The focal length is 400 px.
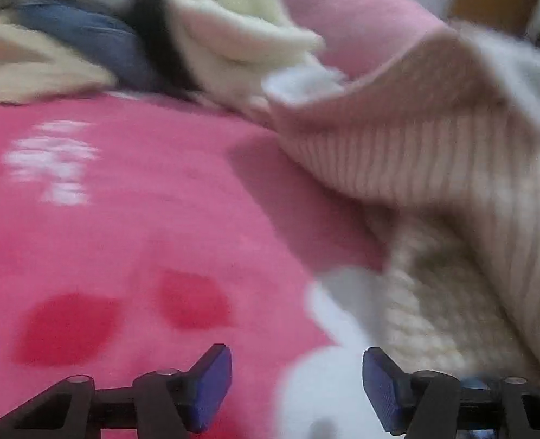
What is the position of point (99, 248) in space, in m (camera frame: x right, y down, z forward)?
(-0.095, 0.014, 0.213)

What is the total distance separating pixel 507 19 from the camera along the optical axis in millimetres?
2312

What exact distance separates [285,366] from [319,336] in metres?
0.034

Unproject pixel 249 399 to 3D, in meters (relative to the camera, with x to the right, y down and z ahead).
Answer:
(-0.010, 0.076, 0.162)

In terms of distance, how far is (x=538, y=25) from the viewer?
92.02 inches

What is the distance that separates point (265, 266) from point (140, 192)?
0.347ft

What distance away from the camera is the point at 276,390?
0.170 meters

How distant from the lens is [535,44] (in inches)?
94.17

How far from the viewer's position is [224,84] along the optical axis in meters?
0.544

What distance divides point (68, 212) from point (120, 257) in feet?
0.172

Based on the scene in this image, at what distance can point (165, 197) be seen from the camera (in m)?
0.287

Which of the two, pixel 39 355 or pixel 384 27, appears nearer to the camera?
pixel 39 355

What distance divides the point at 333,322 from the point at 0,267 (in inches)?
7.30

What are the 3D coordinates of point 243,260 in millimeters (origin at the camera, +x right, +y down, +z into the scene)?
(-16, 25, 252)

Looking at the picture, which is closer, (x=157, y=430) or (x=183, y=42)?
(x=157, y=430)

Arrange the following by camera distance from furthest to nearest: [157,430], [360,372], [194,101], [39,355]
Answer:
1. [194,101]
2. [360,372]
3. [39,355]
4. [157,430]

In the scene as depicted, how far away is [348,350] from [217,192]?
169mm

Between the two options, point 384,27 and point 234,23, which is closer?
point 234,23

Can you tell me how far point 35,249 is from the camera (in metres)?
0.193

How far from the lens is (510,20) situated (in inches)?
91.63

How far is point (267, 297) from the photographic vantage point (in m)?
0.228

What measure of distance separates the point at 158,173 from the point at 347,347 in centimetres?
20.0

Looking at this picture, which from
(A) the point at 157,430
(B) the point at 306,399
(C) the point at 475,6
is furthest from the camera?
(C) the point at 475,6
